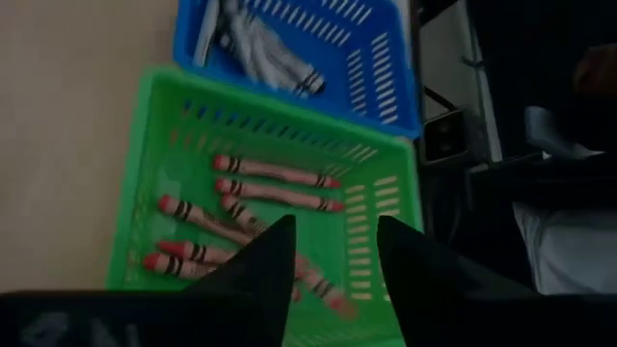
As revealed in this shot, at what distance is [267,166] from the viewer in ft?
0.616

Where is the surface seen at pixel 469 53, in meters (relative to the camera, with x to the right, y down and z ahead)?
(1.298, -1.000, 2.520)

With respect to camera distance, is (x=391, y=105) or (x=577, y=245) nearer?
(x=391, y=105)

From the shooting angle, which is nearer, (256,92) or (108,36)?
(256,92)

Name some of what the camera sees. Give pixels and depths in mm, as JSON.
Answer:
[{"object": "red-brown crayons", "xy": [278, 194], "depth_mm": 188}]

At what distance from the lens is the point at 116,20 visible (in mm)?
172

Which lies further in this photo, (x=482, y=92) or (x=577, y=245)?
(x=482, y=92)

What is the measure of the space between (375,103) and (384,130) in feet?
0.173

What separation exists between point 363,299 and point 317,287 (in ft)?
0.104

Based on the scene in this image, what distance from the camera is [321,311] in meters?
0.188

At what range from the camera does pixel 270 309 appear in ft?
0.218

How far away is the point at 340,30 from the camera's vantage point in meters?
0.247

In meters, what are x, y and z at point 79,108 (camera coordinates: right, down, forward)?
(-0.112, -0.033, 0.150)

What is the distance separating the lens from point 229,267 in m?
0.067

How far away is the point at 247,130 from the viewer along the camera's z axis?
0.160 m

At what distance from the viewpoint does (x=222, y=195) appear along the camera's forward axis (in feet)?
0.577

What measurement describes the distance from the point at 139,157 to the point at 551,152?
83.9 centimetres

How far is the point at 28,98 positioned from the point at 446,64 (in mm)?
2474
